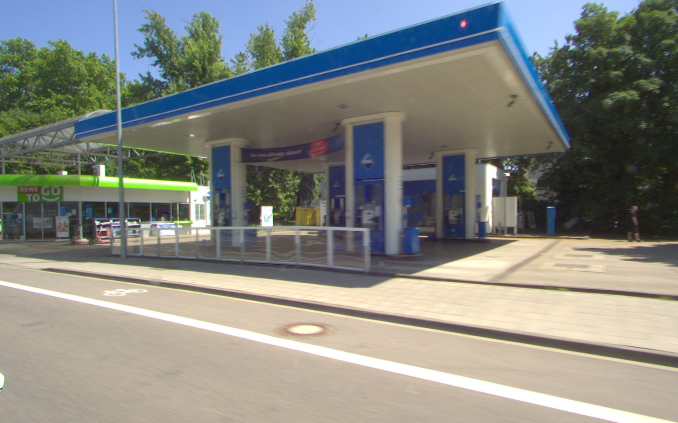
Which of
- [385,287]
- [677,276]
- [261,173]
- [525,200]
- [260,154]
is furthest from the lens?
[261,173]

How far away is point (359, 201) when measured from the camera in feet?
45.6

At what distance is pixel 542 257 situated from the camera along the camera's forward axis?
13901mm

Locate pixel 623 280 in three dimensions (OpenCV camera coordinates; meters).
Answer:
(6.46, 1.52, 8.71)

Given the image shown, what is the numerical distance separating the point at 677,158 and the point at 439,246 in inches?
621

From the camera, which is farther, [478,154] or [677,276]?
[478,154]

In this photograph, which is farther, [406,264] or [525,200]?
[525,200]

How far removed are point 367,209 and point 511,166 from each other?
26.0 m

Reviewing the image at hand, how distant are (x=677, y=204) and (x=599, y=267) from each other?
19.5 m

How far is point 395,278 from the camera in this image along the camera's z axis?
8.99 metres

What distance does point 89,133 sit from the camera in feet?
56.7

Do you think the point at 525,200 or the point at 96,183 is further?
the point at 525,200

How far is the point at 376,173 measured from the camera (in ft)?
44.3

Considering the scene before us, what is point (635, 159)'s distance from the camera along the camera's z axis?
79.6 ft

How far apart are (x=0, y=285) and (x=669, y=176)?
1300 inches

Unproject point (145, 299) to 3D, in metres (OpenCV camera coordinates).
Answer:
(-3.82, 1.69, 8.00)

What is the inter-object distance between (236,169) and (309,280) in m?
9.88

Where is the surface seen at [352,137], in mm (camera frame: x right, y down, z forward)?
(492, -2520, 14080)

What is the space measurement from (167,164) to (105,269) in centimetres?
2904

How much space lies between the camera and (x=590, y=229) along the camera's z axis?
89.4ft

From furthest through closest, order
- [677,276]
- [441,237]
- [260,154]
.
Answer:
[441,237] → [260,154] → [677,276]

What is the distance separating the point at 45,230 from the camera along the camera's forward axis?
25.6 meters

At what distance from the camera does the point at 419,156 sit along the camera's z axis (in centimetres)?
2283
